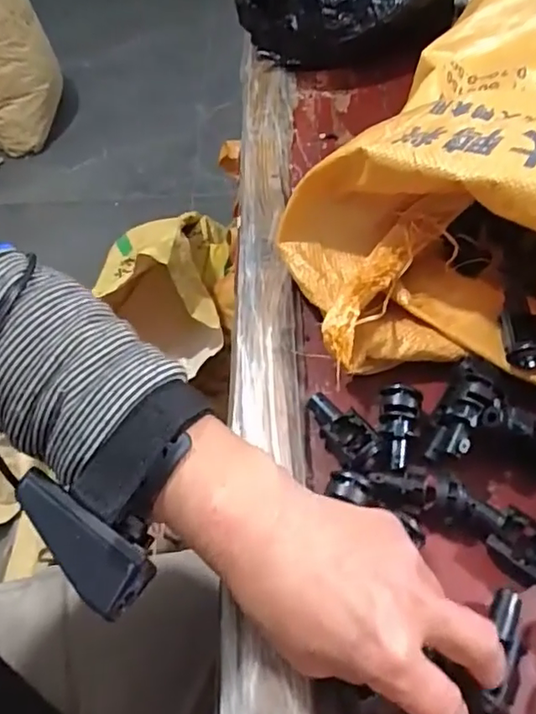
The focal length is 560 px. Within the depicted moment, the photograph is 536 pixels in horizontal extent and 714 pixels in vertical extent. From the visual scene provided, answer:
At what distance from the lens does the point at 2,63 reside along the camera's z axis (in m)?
1.563

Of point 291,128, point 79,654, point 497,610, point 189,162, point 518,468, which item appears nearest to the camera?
point 497,610

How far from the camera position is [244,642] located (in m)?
0.285

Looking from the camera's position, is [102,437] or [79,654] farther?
[79,654]

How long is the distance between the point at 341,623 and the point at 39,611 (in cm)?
25.6

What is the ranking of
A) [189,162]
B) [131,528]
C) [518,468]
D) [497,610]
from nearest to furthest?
[131,528] → [497,610] → [518,468] → [189,162]

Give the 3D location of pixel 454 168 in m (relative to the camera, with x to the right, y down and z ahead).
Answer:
(0.108, -0.110, 0.315)

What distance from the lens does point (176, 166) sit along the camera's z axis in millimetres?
1610

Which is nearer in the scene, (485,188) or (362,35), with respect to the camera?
(485,188)

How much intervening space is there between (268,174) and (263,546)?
356 mm

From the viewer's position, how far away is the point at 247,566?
0.239 metres

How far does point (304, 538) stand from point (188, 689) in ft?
0.772

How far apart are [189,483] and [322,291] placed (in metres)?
0.194

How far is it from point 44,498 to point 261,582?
4.06 inches

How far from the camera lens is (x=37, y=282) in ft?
0.857

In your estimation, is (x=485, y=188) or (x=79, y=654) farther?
(x=79, y=654)

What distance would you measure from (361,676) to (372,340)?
19.7 cm

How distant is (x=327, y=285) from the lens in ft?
1.302

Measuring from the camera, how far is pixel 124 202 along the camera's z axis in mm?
1581

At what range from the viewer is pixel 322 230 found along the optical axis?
0.424 metres

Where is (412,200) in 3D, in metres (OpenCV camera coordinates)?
(0.106, -0.115, 0.399)

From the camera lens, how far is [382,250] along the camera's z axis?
0.397 metres

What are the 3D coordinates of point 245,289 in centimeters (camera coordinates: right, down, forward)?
(-1.7, -5.1, 41.7)
